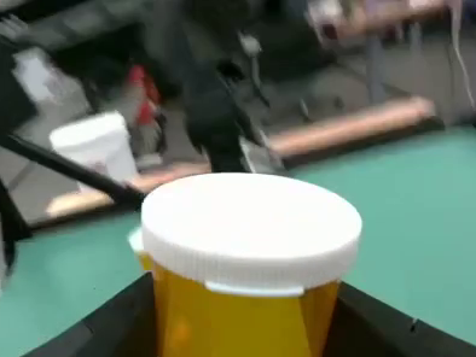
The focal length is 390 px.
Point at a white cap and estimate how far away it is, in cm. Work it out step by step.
Pixel: (253, 233)
Opposite edges: (143, 235), (359, 235)
Apparent size = 359 − 143 = 216 px
Physical size ≈ 4.1 cm
Distance from the camera = focal length × physical size / apparent size = 390 × 4.1 / 216 = 7.4 cm
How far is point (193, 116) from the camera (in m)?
0.544
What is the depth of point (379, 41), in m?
2.412
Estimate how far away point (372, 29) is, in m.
2.354
